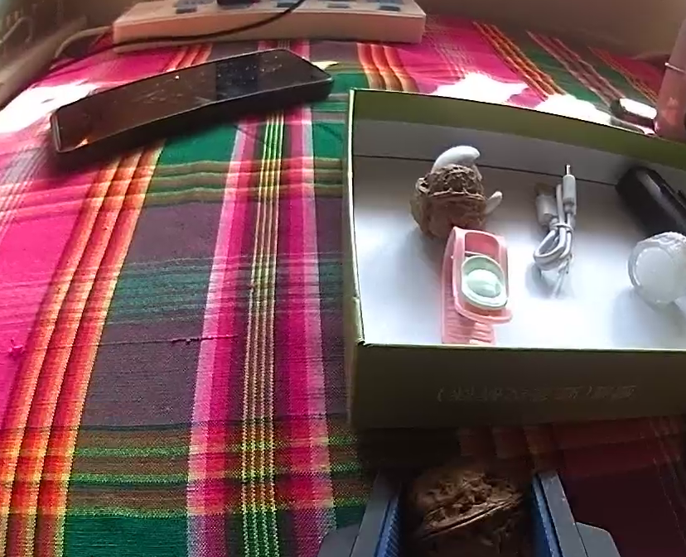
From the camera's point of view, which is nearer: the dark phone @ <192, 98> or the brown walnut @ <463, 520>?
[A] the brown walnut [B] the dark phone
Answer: A
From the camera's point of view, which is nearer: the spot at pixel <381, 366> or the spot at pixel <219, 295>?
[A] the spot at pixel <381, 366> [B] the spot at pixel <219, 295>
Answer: A
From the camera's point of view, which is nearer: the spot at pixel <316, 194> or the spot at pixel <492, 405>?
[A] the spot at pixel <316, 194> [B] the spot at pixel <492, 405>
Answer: B
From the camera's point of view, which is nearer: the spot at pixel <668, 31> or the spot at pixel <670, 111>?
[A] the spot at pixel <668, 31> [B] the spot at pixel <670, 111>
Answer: B
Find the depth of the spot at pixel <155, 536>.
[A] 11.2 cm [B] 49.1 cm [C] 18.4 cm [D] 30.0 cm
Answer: A
